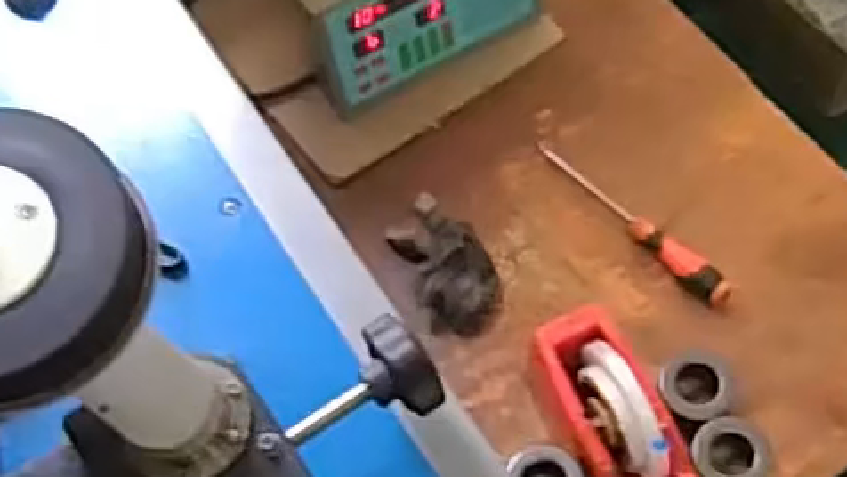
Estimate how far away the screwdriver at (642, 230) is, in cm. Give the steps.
Edges: (540, 141), (726, 304)
True size across the line of sight ≈ 22.1 cm
Size in the image = √((726 − 540)² + (304 − 141)²) = 247 px
Focal length ≈ 1080 px
Distance from the camera = focal length × true size / size in the image = 1080 × 22.1 / 247 = 96.6 cm
